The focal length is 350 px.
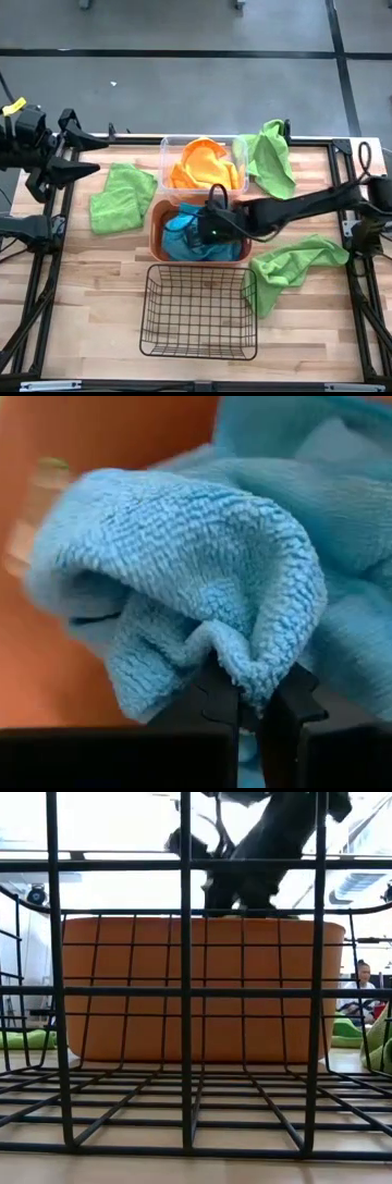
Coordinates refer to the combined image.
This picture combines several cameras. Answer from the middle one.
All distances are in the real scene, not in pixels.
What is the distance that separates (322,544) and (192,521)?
0.039 metres

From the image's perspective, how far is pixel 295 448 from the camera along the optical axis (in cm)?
11.6

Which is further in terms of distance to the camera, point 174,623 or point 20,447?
point 20,447

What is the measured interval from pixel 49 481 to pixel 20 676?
97 millimetres

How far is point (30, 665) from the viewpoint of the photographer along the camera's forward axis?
0.185 m

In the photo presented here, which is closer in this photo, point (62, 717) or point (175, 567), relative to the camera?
point (175, 567)

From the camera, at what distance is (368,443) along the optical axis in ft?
0.341

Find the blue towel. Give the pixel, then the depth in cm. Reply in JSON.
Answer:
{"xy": [248, 682], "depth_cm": 7.6}

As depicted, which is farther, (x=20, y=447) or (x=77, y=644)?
(x=77, y=644)

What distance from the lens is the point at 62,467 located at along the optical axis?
17.6 centimetres

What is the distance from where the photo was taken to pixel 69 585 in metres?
0.109

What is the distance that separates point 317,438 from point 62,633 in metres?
0.166

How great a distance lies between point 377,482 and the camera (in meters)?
0.096

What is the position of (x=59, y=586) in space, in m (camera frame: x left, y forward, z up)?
(0.041, 0.109, 0.001)

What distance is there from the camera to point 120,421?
177mm

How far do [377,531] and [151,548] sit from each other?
6.2cm

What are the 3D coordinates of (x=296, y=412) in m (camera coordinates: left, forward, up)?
(-0.033, 0.114, 0.059)

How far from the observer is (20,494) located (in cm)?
16.9
